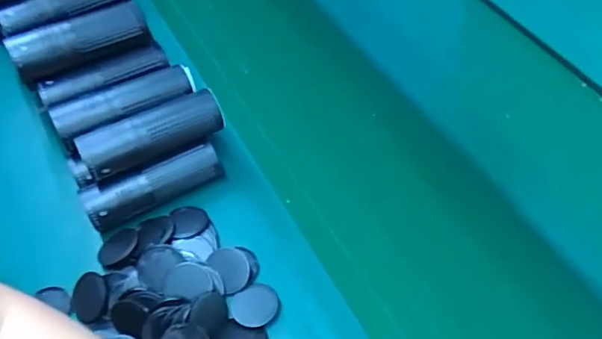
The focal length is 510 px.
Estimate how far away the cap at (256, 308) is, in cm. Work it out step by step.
Edges: (227, 305), (280, 305)
Real span ≈ 5.6 cm
Apparent span = 280 - 227 = 53 px
Distance = focal length * real span / apparent span = 510 * 5.6 / 53 = 53.9 cm
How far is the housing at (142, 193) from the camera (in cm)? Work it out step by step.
Edges: (86, 213), (217, 156)
Real span ≈ 17.0 cm
Apparent span = sqrt((217 - 86)^2 + (213 - 156)^2) = 143 px
Distance = focal length * real span / apparent span = 510 * 17.0 / 143 = 60.6 cm
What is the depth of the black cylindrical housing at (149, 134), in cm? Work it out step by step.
Edges: (77, 168), (222, 113)
Real span ≈ 17.8 cm
Apparent span = sqrt((222 - 77)^2 + (168 - 113)^2) = 155 px
Distance = focal length * real span / apparent span = 510 * 17.8 / 155 = 58.6 cm
